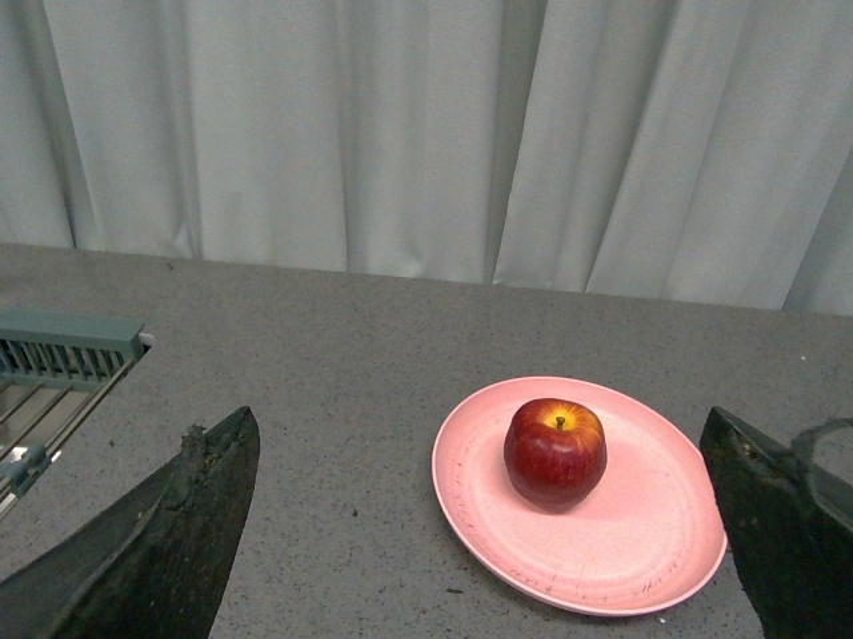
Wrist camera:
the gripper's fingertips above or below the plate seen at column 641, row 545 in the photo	above
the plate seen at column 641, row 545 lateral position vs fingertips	0.151 m right
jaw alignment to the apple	0.082 m right, 0.195 m down
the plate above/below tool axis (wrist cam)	0.270 m down
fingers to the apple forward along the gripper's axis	0.205 m
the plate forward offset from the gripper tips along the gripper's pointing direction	0.180 m
